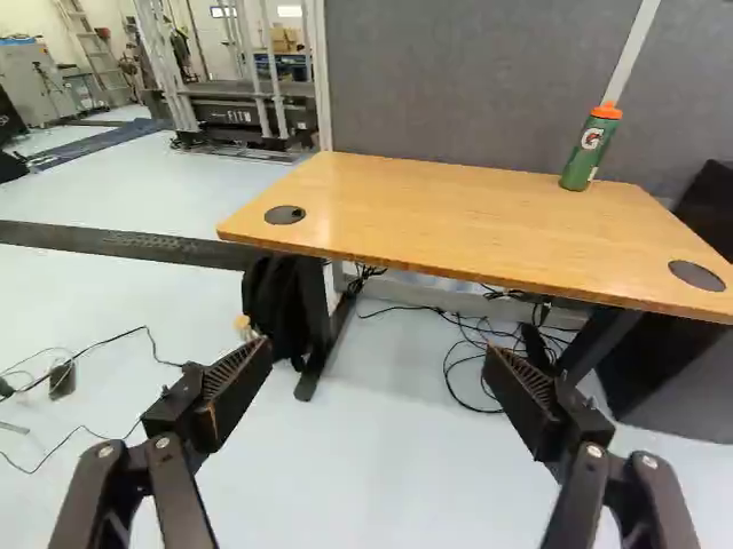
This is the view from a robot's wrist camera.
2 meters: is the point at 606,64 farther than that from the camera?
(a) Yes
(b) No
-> b
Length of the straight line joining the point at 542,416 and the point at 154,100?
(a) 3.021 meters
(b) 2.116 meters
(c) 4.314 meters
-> c
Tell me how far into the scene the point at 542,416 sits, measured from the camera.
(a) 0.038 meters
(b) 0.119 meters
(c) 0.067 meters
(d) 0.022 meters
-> b
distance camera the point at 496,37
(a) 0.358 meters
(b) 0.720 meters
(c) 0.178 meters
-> b
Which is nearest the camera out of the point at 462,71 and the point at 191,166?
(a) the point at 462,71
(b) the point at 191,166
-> a
